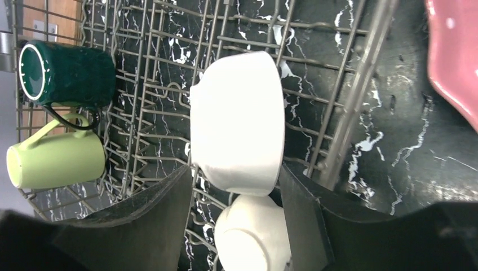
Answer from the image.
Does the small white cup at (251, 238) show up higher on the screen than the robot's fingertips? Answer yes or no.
no
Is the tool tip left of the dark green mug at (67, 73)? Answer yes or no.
no
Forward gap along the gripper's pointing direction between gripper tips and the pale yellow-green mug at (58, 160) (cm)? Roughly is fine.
12 cm
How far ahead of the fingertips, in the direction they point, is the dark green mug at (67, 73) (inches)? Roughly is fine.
7 in
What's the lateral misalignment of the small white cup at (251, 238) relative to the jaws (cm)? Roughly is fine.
2 cm to the right
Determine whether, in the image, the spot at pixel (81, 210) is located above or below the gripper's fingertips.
below
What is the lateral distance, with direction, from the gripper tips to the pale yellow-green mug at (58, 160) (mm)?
247 mm to the left
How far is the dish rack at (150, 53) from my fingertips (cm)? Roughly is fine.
25 cm
